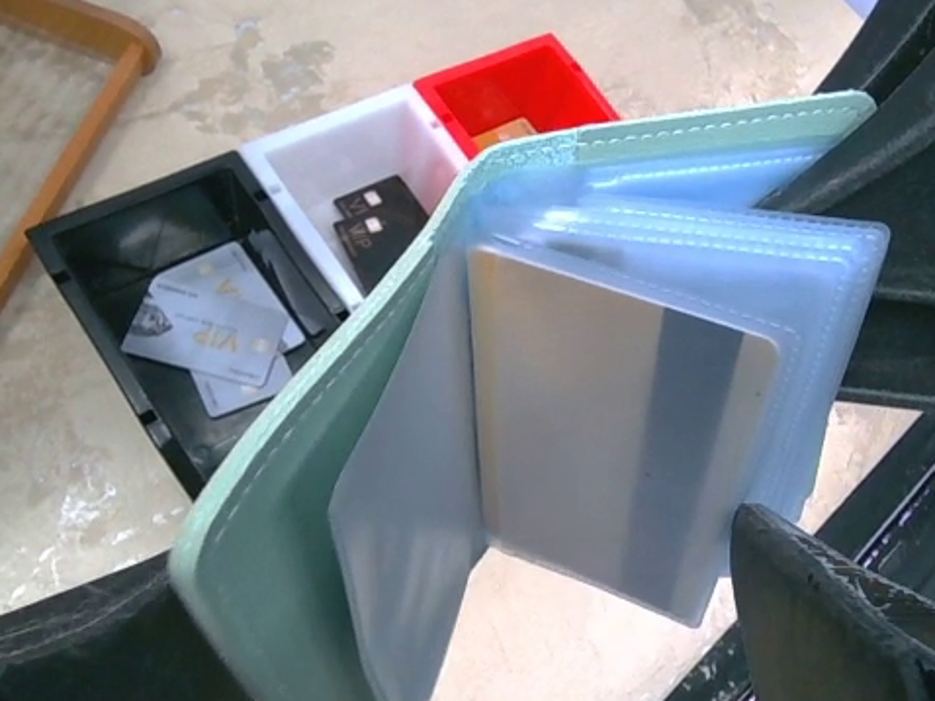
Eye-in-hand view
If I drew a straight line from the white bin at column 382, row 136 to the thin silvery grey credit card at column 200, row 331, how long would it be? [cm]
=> 17.5 centimeters.
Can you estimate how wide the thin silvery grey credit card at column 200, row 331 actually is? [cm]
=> 5.3 centimeters.
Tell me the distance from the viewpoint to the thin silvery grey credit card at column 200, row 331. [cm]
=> 47.3 centimeters.
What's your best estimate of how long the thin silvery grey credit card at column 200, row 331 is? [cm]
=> 8.5 centimeters.
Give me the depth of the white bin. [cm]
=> 51.0 centimeters.
